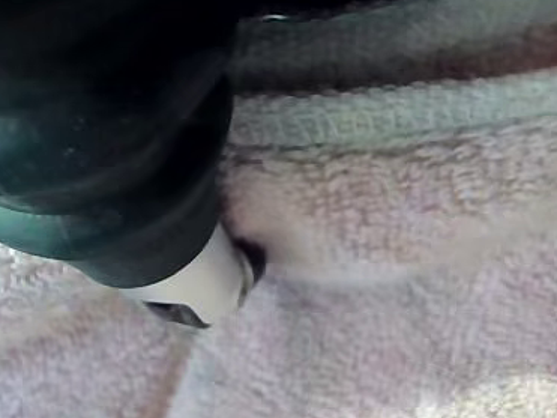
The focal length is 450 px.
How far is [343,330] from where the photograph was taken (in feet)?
0.339

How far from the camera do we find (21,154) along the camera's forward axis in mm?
60

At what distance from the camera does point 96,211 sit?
0.233 ft

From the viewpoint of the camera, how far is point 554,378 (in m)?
0.102

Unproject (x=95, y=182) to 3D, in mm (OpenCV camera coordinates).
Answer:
(-28, -4, 71)

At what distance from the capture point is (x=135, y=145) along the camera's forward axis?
0.226 ft

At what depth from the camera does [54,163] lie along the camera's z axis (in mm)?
64

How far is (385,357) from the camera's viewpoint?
0.340 ft

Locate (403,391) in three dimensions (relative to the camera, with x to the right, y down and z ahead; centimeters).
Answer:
(2.9, 4.2, 10.4)

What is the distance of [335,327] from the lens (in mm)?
103

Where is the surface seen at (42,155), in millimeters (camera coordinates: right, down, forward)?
(-31, -7, 61)

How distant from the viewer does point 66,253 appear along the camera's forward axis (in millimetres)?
71
